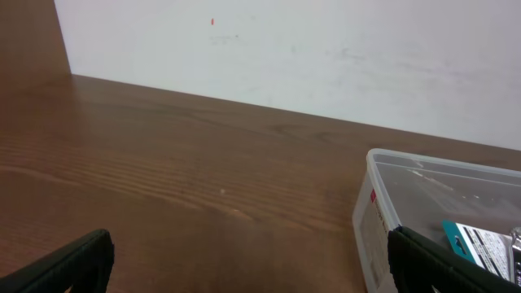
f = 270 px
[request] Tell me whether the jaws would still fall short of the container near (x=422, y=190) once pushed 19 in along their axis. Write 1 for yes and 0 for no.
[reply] 0
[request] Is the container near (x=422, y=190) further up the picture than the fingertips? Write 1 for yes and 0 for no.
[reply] 1
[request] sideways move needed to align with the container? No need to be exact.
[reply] Right 8 in
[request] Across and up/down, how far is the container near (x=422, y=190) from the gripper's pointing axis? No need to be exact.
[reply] Right 8 in, then down 5 in
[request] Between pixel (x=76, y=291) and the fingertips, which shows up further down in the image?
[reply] Pixel (x=76, y=291)
